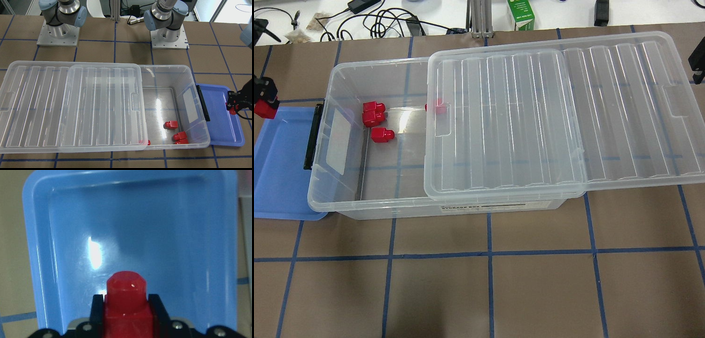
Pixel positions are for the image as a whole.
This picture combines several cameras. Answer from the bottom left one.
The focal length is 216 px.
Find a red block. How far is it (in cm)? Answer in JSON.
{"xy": [126, 303], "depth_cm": 13.1}
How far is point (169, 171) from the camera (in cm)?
27.3
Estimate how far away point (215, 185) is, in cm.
27.1
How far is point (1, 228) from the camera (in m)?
0.302
